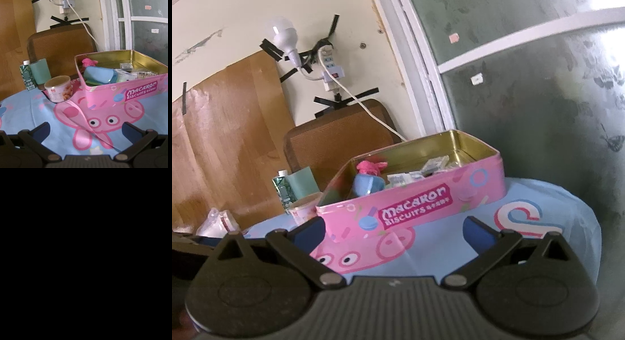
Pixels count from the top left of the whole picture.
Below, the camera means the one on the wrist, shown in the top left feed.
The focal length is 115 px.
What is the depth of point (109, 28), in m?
0.62
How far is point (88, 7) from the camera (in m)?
0.53
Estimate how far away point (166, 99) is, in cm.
29.5
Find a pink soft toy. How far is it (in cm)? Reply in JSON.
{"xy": [89, 63], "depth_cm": 45.6}
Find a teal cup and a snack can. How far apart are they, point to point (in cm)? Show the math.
Teal cup: at (40, 71), depth ≈ 46.7 cm
Snack can: at (59, 89), depth ≈ 32.7 cm
Gap across the image ≈ 15.5 cm
Depth gap = 46.7 − 32.7 = 14.0 cm
Straight-line distance = √(gap across the image² + depth gap²) = √(15.5² + 14.0²) = 20.9 cm
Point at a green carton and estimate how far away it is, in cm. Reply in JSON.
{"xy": [27, 77], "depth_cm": 45.4}
